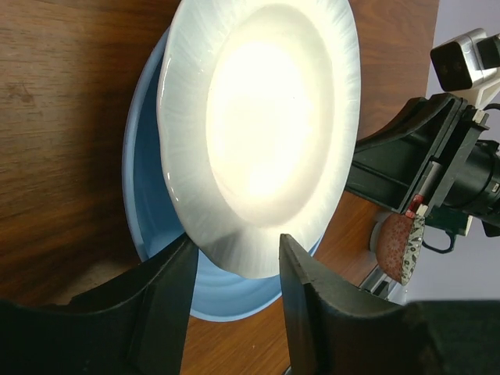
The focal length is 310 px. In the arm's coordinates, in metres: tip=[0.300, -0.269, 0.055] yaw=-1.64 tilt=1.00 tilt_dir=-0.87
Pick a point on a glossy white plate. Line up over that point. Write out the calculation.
Glossy white plate: at (258, 107)
Where the gripper would land: (237, 240)
Error right in the image ≈ 0.042 m
Error up in the image ≈ 0.065 m
Image right, in the arm's axes = (cos(yaw), sin(yaw)) = (cos(-1.64), sin(-1.64)) = (-0.069, -0.998)
Image up, in the arm's axes = (-sin(yaw), cos(yaw)) = (0.998, -0.069)
Move = error right × image right + error up × image up = 0.042 × (-0.069, -0.998) + 0.065 × (0.998, -0.069) = (0.062, -0.046) m
Goal = tip + move = (0.300, -0.269) + (0.062, -0.046) = (0.362, -0.315) m
Distance to move = √(0.062² + (-0.046)²) = 0.077 m
Lined up before the move (within 0.02 m)? 0.077 ≥ 0.02, so no
